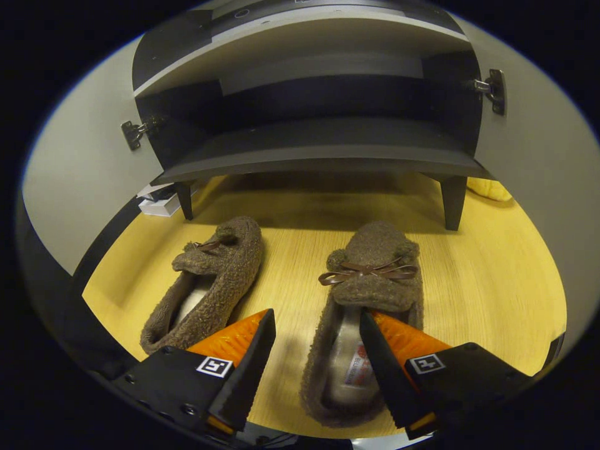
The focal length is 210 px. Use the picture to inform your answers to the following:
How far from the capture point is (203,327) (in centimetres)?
13.4

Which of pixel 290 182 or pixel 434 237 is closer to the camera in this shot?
pixel 434 237

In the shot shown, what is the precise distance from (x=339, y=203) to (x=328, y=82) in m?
0.313

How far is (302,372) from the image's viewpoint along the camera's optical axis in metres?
0.144

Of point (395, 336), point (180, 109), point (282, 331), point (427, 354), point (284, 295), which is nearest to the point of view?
point (427, 354)

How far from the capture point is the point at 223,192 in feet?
1.400

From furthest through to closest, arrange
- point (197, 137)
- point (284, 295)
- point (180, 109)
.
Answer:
1. point (197, 137)
2. point (180, 109)
3. point (284, 295)

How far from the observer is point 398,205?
29.9cm

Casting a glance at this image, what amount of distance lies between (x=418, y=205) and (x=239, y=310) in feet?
1.059

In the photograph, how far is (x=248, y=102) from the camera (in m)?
0.400

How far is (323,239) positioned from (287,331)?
0.147 meters

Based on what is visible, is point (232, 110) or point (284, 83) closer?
point (284, 83)

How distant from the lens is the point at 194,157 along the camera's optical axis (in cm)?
30.5

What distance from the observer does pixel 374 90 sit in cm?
31.4

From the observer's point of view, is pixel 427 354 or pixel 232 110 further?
pixel 232 110

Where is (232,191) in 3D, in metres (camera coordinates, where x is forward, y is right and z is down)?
(0.422, -0.152, -0.084)

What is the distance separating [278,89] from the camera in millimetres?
359

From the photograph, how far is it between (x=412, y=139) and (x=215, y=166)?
0.864 ft

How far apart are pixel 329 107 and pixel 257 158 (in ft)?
0.928

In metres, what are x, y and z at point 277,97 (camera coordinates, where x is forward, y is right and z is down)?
(0.378, -0.061, -0.341)

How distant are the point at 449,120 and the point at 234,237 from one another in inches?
14.15

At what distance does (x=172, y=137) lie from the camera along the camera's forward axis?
30.9 cm

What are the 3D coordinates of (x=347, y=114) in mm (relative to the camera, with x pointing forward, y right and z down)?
(374, 99, -281)
